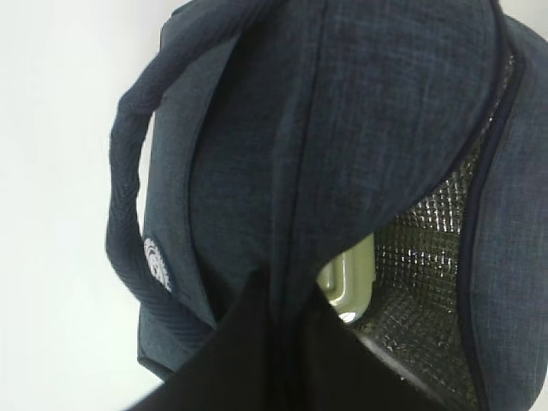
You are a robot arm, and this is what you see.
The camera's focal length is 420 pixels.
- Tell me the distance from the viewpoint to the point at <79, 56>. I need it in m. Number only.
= 0.243
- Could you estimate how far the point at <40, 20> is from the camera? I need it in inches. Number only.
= 9.5
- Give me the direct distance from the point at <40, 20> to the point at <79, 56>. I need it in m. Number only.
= 0.029
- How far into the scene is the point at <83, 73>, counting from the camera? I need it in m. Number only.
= 0.243
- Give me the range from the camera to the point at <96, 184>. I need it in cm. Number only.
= 24.7
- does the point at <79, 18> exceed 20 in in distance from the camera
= no
